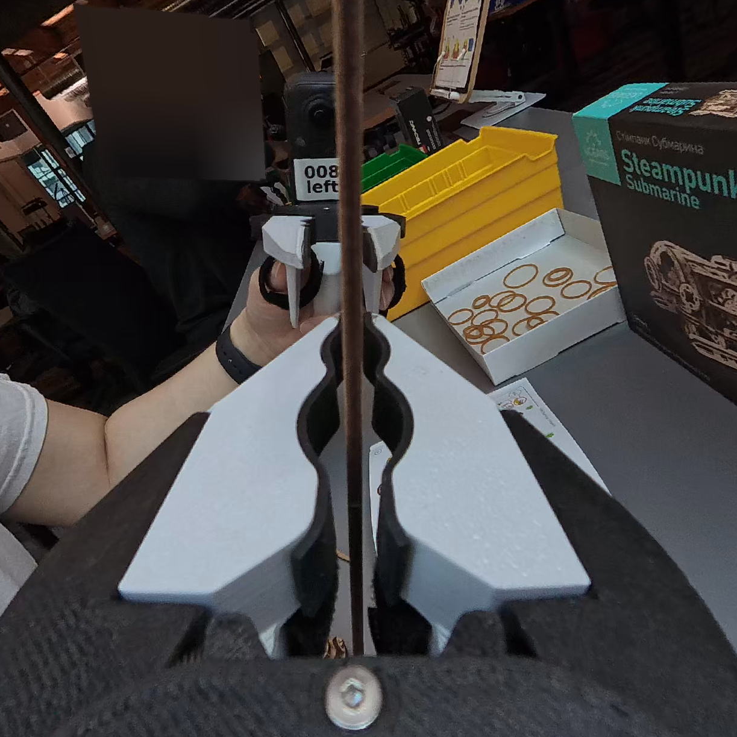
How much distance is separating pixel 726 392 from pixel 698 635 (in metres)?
0.291

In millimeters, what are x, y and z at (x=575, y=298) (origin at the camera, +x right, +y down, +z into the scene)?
(186, -65, 443)

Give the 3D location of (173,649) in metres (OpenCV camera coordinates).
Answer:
(-0.023, 0.033, 0.058)

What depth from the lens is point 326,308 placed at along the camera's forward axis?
1.058 ft

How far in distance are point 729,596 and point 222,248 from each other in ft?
3.908

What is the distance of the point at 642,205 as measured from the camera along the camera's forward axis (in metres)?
0.272

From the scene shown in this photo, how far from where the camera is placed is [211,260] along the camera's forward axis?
1184 millimetres

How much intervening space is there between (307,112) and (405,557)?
30.9 centimetres

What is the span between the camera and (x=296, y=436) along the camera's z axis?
3.52 inches

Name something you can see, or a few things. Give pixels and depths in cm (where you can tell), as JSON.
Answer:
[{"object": "paper instruction sheet", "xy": [528, 407]}, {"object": "yellow bin", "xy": [466, 200], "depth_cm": 50.7}]

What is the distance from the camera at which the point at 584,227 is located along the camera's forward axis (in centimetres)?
49.4

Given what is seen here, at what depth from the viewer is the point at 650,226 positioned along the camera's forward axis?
275 millimetres

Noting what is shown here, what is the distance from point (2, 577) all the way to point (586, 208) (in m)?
0.658

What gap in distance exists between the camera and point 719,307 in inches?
10.04

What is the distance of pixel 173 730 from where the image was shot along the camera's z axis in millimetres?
48
